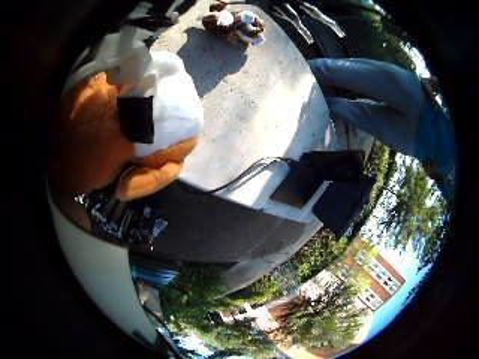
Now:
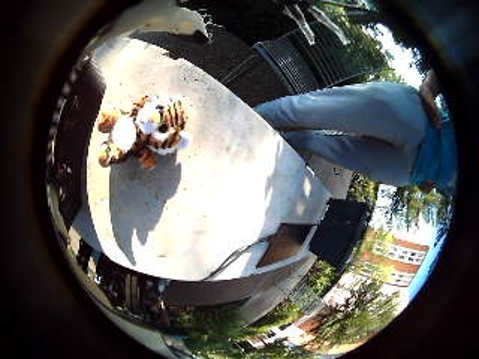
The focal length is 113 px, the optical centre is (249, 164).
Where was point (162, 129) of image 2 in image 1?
[253, 24]
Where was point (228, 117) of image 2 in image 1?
[283, 45]
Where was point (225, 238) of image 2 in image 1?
[259, 137]
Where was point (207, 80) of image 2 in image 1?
[273, 21]
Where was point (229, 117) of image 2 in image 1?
[284, 46]
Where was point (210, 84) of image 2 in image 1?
[273, 25]
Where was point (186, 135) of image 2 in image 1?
[263, 36]
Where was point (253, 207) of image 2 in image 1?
[288, 119]
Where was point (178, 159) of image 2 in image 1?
[247, 52]
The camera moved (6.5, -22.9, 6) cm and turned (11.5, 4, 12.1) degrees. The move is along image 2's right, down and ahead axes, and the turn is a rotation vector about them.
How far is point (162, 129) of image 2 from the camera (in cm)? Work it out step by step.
In image 1: (253, 24)
Lens distortion: too large to triangulate
Estimated depth ≈ 13.9 cm
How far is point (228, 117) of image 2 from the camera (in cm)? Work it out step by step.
In image 1: (283, 45)
Lens distortion: too large to triangulate
Estimated depth ≈ 25.8 cm
